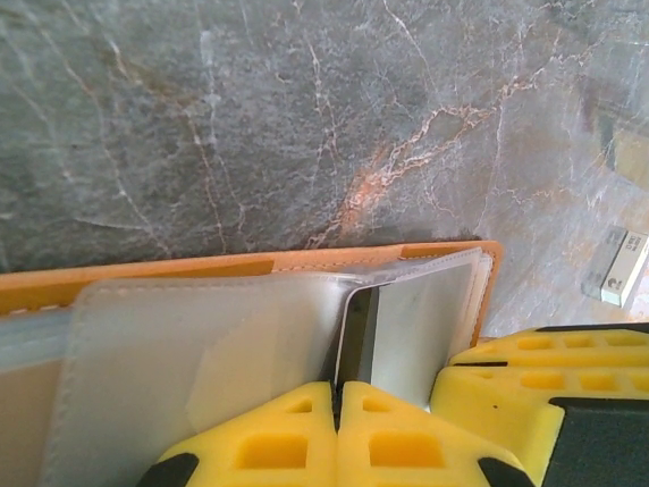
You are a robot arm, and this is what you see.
Camera-to-surface at (154, 176) range, in meters? 0.061 metres
Does the surface at (541, 100) appear deeper in the image than the surface at (507, 463)? yes
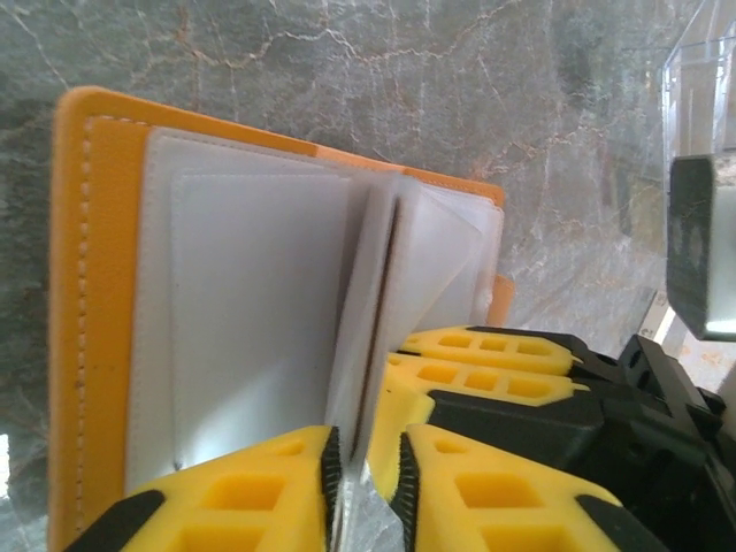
Camera-to-surface at (528, 239) range, in meters? 0.221 metres
Does the surface at (501, 48) appear deeper in the image than the surface at (174, 307)? yes
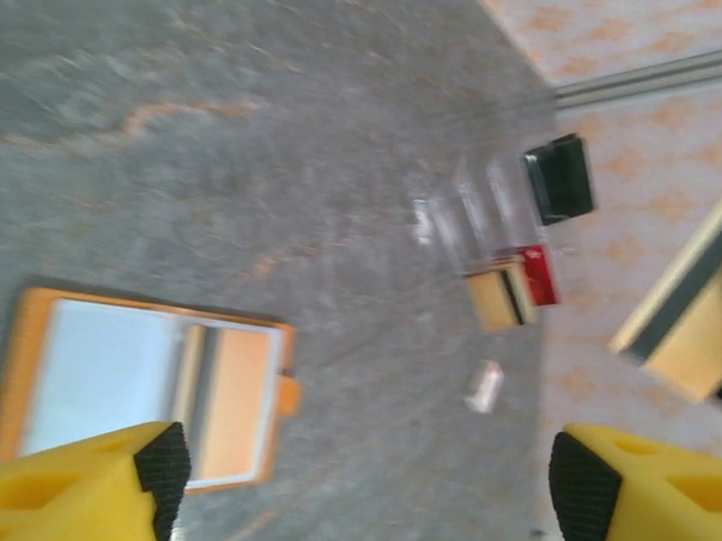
Camera-to-surface at (644, 496) range, in meters? 0.065 metres
Does the surface at (345, 217) appear deeper in the image than the surface at (620, 521)? yes
